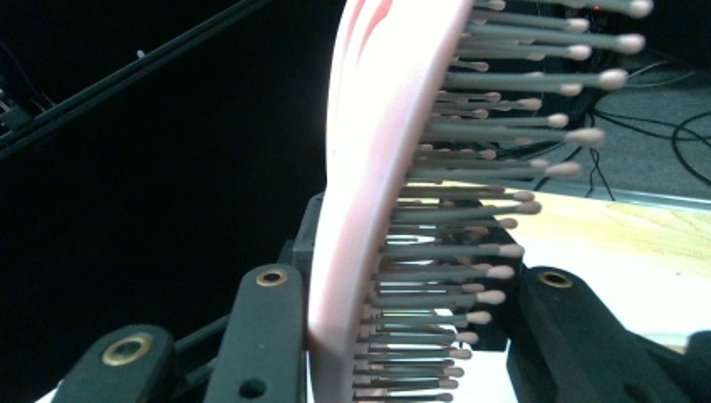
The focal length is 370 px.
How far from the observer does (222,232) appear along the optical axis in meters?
1.097

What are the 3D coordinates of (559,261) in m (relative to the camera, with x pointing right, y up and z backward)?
(0.203, -0.060, -0.360)

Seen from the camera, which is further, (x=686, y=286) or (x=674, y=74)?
(x=674, y=74)

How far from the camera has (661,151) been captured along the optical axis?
1224mm

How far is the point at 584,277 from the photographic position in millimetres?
336

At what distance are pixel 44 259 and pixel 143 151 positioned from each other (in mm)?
337

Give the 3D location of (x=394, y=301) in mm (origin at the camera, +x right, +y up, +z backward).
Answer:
(8, -20, -71)

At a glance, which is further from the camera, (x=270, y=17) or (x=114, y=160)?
(x=270, y=17)

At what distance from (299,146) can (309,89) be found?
0.189 m

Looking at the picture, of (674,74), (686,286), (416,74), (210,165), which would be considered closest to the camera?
(416,74)

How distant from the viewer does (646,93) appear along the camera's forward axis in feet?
4.944

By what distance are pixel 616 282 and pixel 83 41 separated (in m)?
1.079

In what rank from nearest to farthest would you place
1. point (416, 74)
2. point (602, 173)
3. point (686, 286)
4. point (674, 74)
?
point (416, 74) < point (686, 286) < point (602, 173) < point (674, 74)

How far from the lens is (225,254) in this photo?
111.7 cm

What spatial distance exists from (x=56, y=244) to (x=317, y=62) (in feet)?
2.878

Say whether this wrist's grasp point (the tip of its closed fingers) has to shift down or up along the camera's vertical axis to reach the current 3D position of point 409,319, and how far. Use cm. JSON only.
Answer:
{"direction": "down", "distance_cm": 1.8}

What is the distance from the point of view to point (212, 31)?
3.076ft

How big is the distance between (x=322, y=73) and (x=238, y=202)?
1.666ft

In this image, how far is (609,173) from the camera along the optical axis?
1.256 meters

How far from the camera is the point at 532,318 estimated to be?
0.067 meters

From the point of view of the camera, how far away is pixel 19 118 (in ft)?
2.560

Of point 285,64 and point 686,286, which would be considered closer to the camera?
point 686,286

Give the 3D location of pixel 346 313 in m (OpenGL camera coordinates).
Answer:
(-0.001, -0.019, -0.061)

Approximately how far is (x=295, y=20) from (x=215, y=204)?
60.4cm

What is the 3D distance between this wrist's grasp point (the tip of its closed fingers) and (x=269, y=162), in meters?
1.078

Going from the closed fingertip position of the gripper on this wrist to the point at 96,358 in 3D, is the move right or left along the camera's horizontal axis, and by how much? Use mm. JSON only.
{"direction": "left", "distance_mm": 47}

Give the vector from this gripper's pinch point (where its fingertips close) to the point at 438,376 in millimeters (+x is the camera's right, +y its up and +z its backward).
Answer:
(10, -33, 31)
